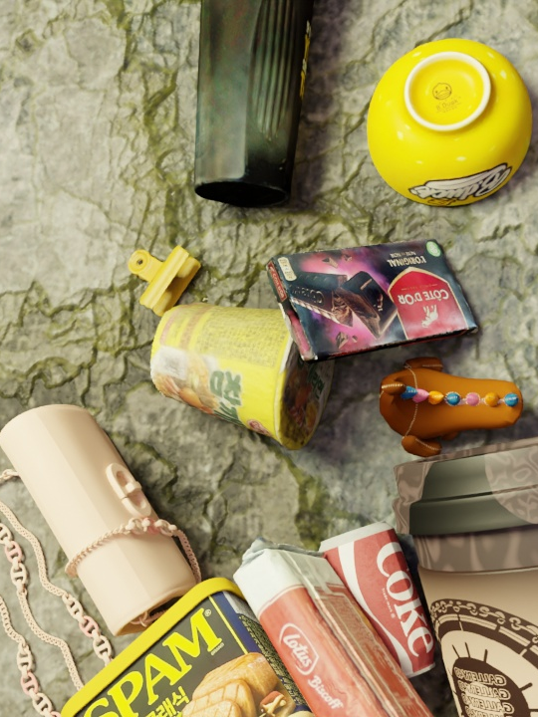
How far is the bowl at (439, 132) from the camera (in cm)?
64.1
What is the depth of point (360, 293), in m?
0.598
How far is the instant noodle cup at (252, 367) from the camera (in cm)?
63.3
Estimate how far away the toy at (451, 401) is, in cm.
59.2
